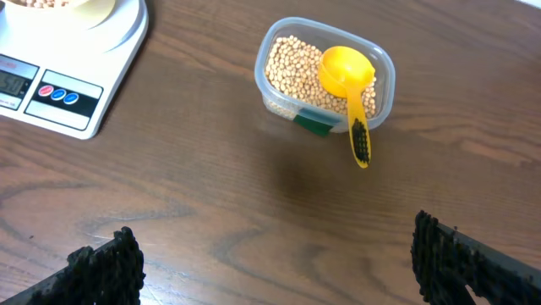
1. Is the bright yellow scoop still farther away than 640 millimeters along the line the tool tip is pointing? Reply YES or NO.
NO
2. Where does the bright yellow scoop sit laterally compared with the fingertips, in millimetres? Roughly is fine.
94 right
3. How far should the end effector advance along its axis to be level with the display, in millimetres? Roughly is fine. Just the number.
227
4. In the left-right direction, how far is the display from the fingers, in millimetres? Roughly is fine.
280 left
